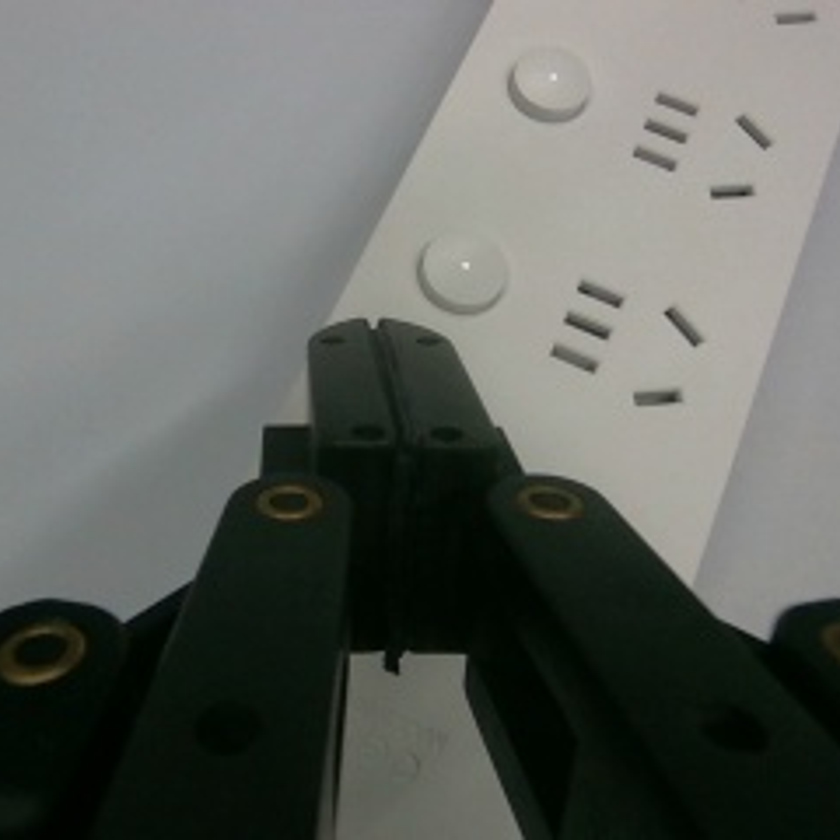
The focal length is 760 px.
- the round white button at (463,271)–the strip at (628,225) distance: 3.1 cm
